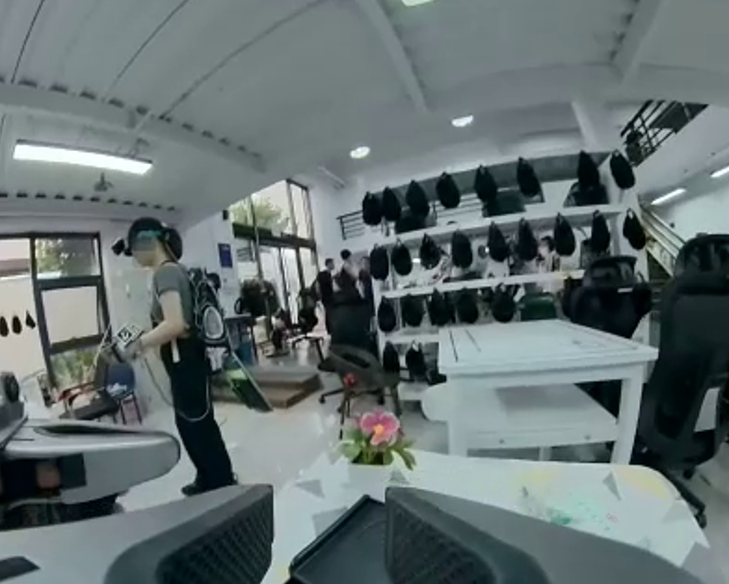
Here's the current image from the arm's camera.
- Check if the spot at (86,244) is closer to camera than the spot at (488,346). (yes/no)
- No
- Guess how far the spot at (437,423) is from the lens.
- Roughly 6.3 feet
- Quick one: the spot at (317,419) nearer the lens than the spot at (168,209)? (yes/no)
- Yes
